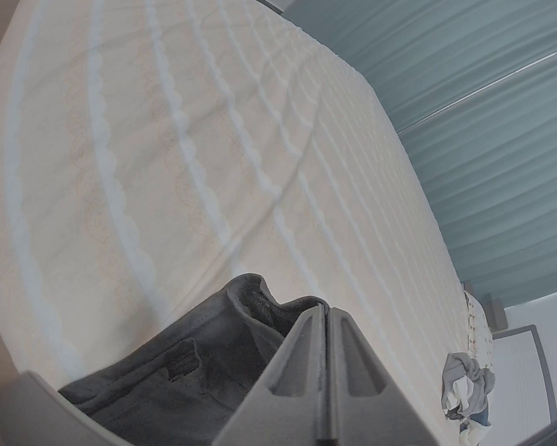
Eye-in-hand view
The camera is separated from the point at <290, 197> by 27.6 centimeters.
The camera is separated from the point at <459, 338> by 67.0 centimeters.
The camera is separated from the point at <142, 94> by 17.6 centimeters.
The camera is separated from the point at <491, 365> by 75.9 centimeters.
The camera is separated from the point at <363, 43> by 122.8 centimeters.
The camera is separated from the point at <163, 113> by 18.9 centimeters.
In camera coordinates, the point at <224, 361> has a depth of 15.8 centimeters.
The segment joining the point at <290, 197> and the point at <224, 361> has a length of 19.5 centimeters.
